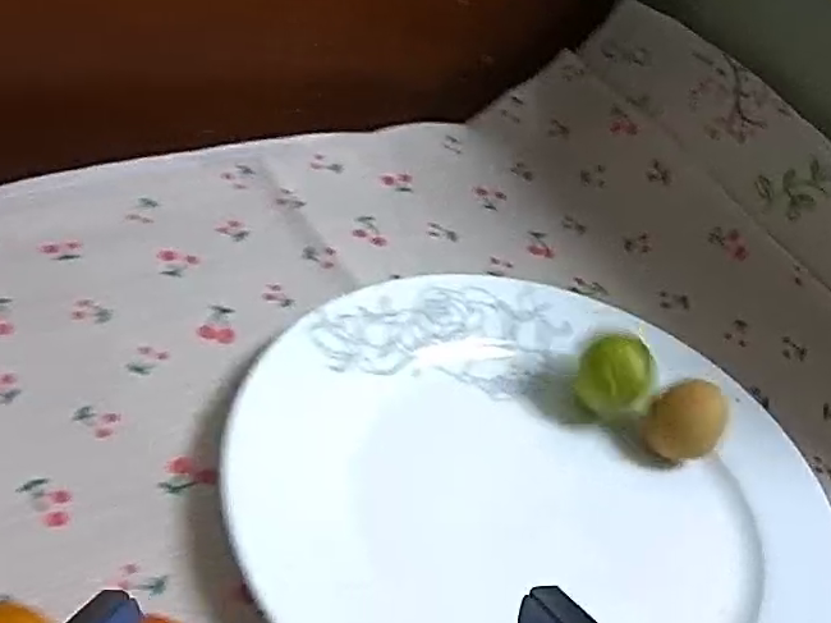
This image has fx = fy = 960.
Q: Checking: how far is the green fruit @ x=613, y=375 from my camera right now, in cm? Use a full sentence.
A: The green fruit @ x=613, y=375 is at a depth of 32.5cm.
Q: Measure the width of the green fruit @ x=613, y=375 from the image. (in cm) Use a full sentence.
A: The real-world width of the green fruit @ x=613, y=375 is close to 3.1cm.
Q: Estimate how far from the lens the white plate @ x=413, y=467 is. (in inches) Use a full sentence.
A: The estimated depth of the white plate @ x=413, y=467 from the camera is 11.8in.
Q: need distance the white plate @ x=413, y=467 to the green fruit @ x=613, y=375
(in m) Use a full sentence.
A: Between the white plate @ x=413, y=467 and the green fruit @ x=613, y=375, the distance is 0.082m.
